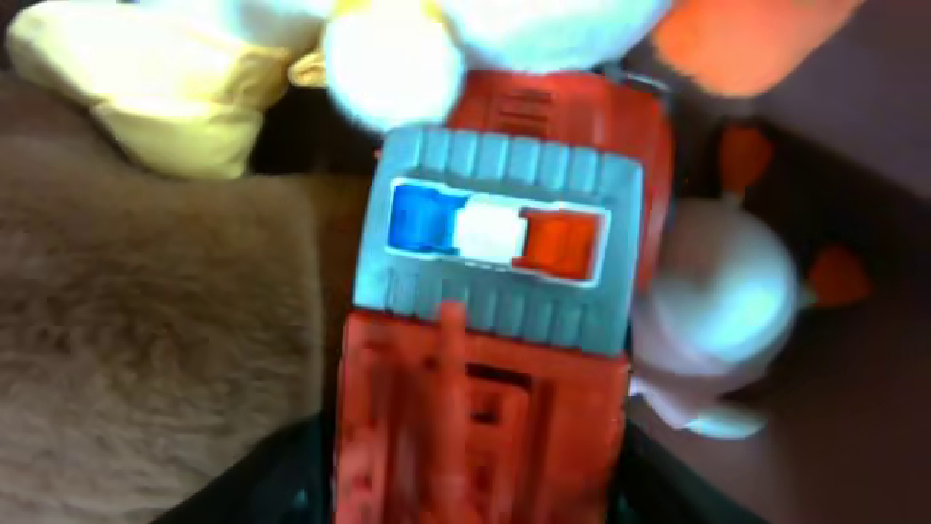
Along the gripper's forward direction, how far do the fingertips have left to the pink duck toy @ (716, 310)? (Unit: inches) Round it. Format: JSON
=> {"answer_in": 1}
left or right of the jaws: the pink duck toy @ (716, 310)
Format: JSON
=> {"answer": "right"}
